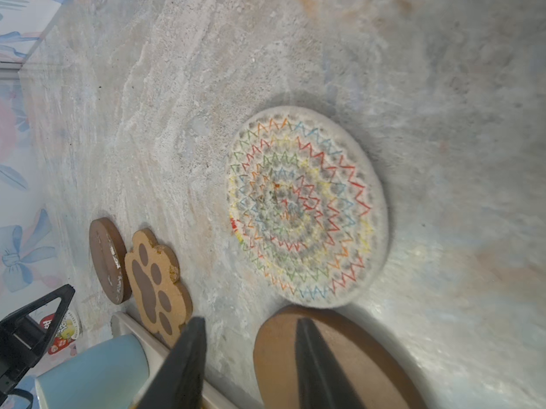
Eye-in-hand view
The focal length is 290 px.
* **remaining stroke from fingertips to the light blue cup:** 4.8 in.
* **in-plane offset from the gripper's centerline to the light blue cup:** Left by 6.8 in / down by 10.1 in.
